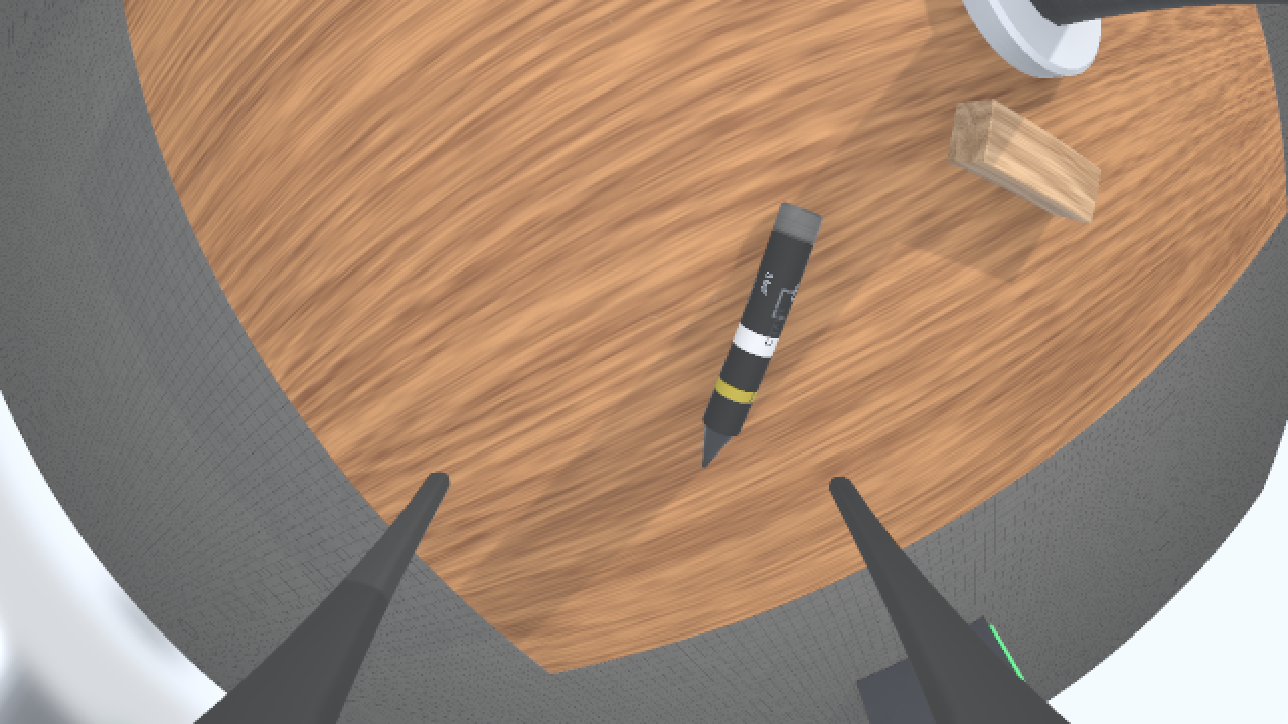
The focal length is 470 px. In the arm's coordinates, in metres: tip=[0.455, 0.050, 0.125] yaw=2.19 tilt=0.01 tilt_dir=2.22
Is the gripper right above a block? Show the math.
Block: at (1023, 159)
Spot straight below the gripper: (639, 356)
Offset right in the picture ~ 0.153 m
Offset up in the picture ~ 0.097 m
Picture right, in the arm's axes = (cos(yaw), sin(yaw)) = (cos(2.19), sin(2.19)) = (-0.580, 0.814)
Picture up, in the arm's axes = (-sin(yaw), cos(yaw)) = (-0.814, -0.580)
Move = offset right * picture right + offset up * picture up = 0.153 * (-0.580, 0.814) + 0.097 * (-0.814, -0.580) = (-0.168, 0.068) m
Goal = tip + move = (0.455, 0.050) + (-0.168, 0.068) = (0.287, 0.118) m
Distance to move = sqrt((-0.168)**2 + 0.068**2) = 0.181 m
Lined up (within 0.02 m)? 0.181 >= 0.02, so no
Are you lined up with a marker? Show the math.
Marker: at (759, 324)
Spot straight below the gripper: (639, 356)
Offset right in the picture ~ 0.045 m
Offset up in the picture ~ 0.020 m
Picture right, in the arm's axes = (cos(yaw), sin(yaw)) = (cos(2.19), sin(2.19)) = (-0.580, 0.814)
Picture up, in the arm's axes = (-sin(yaw), cos(yaw)) = (-0.814, -0.580)
Move = offset right * picture right + offset up * picture up = 0.045 * (-0.580, 0.814) + 0.020 * (-0.814, -0.580) = (-0.042, 0.025) m
Goal = tip + move = (0.455, 0.050) + (-0.042, 0.025) = (0.413, 0.075) m
Distance to move = sqrt((-0.042)**2 + 0.025**2) = 0.049 m
Lined up (within 0.02 m)? 0.049 >= 0.02, so no
